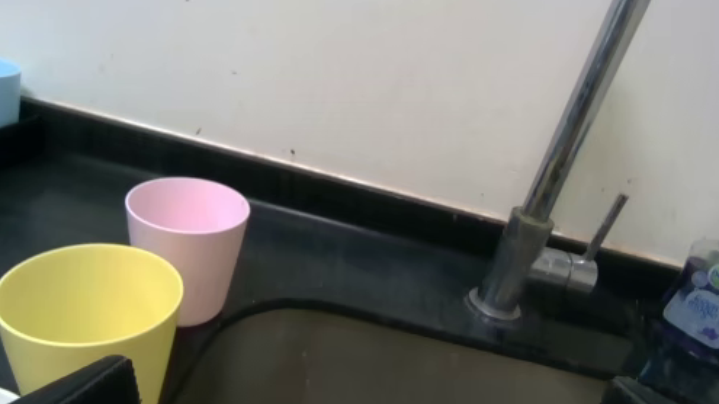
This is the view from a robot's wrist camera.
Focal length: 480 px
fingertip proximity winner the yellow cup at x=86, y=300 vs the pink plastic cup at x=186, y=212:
The yellow cup.
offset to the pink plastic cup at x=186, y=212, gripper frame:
Left by 13.5 cm, down by 8.1 cm and forward by 23.3 cm.
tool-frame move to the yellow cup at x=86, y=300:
Left by 16.0 cm, down by 8.7 cm and forward by 13.7 cm.
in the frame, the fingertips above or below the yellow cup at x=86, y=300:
Below.
